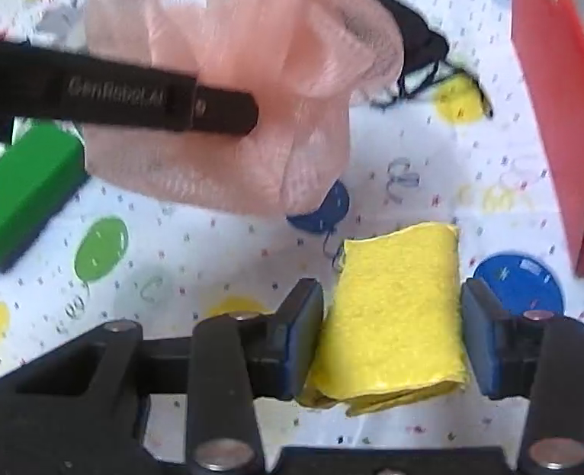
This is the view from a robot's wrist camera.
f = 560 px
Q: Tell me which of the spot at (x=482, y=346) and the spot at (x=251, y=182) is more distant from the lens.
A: spot at (x=251, y=182)
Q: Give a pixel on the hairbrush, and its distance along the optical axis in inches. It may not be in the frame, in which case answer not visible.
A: not visible
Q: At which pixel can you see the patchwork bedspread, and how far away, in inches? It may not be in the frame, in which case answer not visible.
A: not visible
